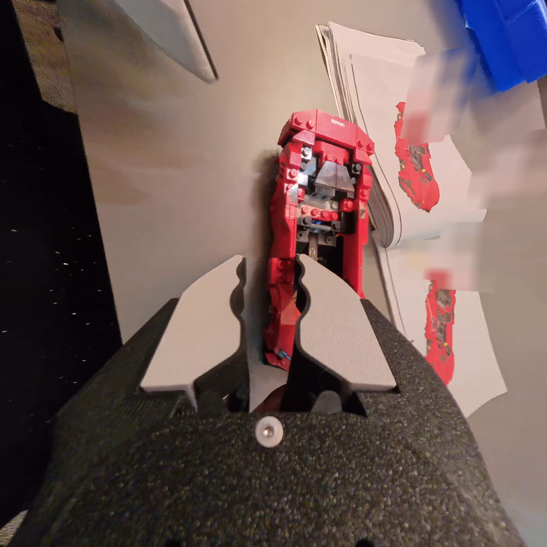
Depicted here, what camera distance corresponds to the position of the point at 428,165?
0.689 feet

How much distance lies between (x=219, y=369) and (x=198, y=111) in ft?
0.525

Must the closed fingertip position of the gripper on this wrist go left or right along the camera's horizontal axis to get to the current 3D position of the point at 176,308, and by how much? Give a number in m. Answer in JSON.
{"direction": "left", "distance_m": 0.036}

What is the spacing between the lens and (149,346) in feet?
0.240

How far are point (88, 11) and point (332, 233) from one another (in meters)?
0.192

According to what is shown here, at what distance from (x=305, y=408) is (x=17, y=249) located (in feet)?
0.598

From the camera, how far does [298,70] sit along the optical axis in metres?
0.180

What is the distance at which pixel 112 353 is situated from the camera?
127 mm

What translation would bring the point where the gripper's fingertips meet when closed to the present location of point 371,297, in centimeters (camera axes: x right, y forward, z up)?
(8.4, 4.8, -2.9)

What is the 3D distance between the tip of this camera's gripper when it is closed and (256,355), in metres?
0.064

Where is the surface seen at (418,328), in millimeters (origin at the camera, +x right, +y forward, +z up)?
(132, 209, -50)

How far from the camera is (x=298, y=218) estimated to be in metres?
0.152

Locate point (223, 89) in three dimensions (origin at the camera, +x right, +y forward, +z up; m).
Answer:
(-0.034, 0.156, 0.125)

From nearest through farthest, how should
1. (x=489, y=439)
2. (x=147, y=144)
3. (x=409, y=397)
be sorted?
(x=409, y=397), (x=147, y=144), (x=489, y=439)

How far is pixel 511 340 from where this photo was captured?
0.862ft

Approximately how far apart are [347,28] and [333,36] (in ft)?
0.091

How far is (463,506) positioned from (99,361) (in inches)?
6.11

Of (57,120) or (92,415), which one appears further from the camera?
(57,120)

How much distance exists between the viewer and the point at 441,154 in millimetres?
222

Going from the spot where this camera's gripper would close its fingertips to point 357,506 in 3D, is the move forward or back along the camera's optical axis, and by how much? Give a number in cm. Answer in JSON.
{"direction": "back", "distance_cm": 10.4}

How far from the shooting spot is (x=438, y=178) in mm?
209

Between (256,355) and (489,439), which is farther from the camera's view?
(489,439)

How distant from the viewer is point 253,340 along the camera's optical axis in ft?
0.502

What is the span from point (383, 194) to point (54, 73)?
221mm

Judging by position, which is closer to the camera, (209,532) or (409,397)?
(209,532)

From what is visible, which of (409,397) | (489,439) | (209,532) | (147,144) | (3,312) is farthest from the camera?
(489,439)

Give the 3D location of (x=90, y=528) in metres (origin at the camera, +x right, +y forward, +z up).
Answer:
(-0.030, 0.038, -0.042)
